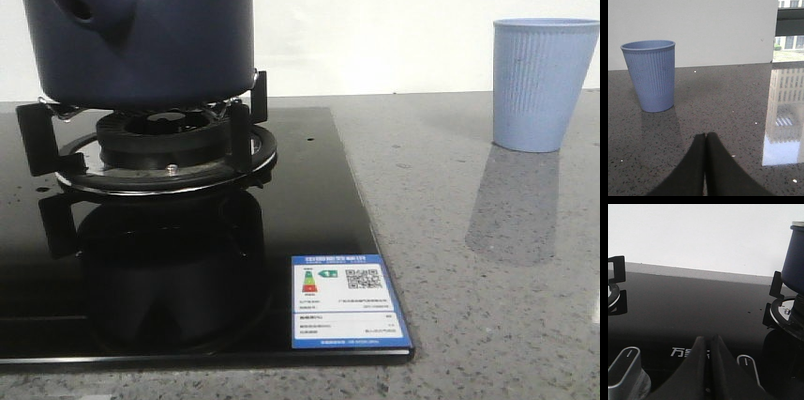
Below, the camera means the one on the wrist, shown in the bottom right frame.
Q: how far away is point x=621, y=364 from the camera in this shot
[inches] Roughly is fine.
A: 6in
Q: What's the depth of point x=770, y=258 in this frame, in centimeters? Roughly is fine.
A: 56cm
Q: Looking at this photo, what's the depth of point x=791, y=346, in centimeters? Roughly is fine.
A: 27cm
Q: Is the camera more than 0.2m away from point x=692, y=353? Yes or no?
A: No
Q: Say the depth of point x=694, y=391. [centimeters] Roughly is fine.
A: 7cm
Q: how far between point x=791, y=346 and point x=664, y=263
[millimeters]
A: 401mm
